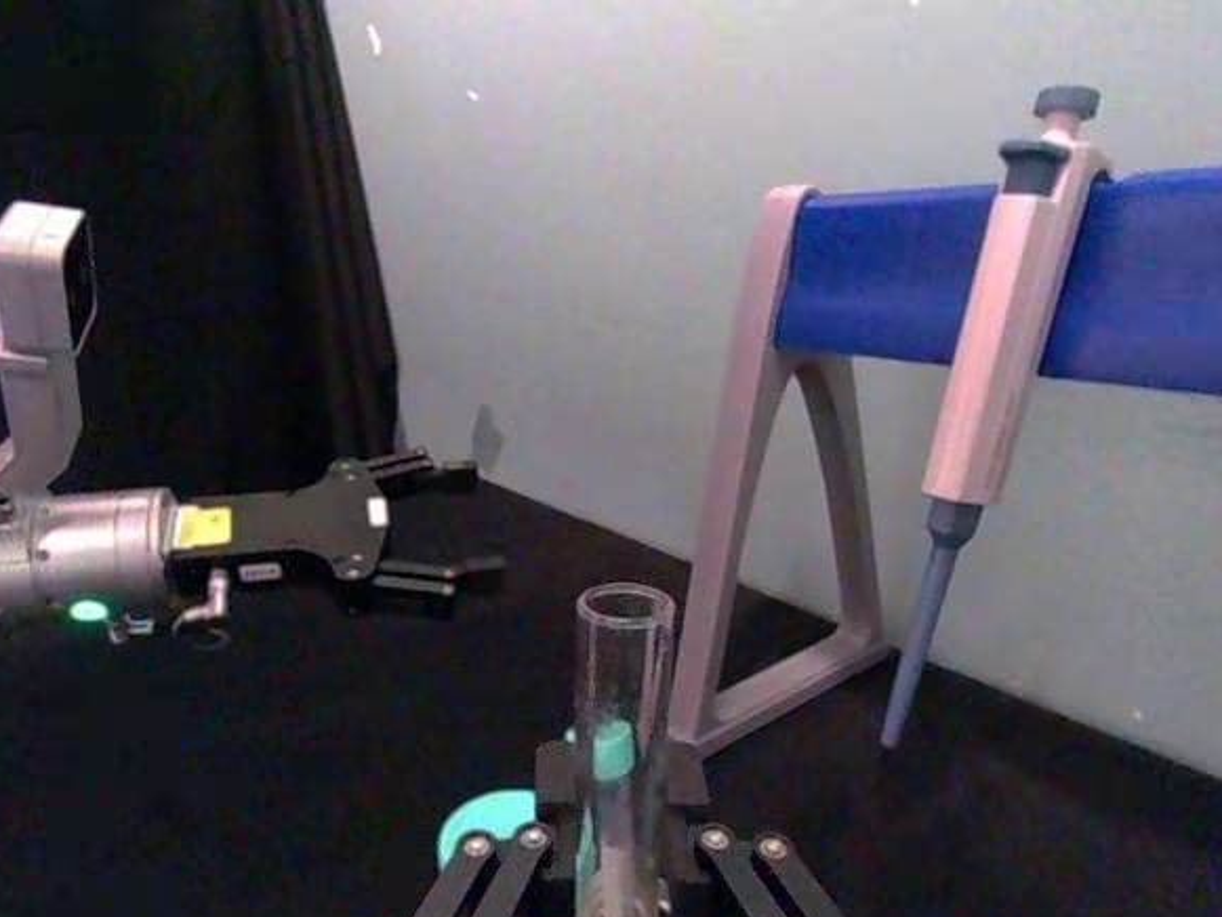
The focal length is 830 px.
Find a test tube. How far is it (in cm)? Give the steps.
Location: (615, 745)
Endpoints: (577, 759), (661, 759)
Apparent span = 661 - 577 = 84 px
Actual span ≈ 1.4 cm
Depth = focal length * actual span / apparent span = 830 * 1.4 / 84 = 13.8 cm
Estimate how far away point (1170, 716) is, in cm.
40.4
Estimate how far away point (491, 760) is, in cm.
43.4
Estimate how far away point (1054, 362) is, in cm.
28.2
